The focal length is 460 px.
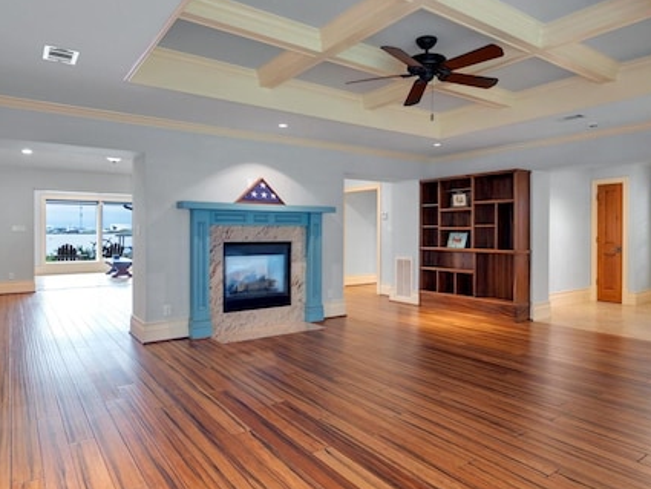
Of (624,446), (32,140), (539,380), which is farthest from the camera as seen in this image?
(32,140)

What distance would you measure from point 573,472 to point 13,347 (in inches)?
219

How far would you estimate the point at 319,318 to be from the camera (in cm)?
655

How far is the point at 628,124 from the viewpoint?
206 inches

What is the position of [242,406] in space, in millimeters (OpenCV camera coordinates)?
(-595, 1182, 3459)

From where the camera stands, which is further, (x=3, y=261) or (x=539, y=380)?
(x=3, y=261)

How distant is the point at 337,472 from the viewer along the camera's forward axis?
250 centimetres

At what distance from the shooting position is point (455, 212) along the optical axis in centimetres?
765

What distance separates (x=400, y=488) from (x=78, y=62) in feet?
12.1

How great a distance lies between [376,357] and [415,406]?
132cm

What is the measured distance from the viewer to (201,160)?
225 inches

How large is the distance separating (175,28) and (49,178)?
8254 mm

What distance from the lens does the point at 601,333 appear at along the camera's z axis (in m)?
5.68

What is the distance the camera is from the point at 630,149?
5.34 meters

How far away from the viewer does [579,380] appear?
3.88 meters

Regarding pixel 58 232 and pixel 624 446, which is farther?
pixel 58 232

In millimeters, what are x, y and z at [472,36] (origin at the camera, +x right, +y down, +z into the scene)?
(1193, -1686, 3632)

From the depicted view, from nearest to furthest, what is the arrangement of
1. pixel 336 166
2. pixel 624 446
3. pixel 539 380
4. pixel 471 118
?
1. pixel 624 446
2. pixel 539 380
3. pixel 471 118
4. pixel 336 166

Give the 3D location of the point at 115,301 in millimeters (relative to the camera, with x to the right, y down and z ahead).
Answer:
(-3748, 1007, 8600)

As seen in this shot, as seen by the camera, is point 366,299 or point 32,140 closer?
point 32,140

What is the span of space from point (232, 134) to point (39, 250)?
938 cm

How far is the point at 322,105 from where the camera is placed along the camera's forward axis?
17.1 feet

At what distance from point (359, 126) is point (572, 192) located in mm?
4688
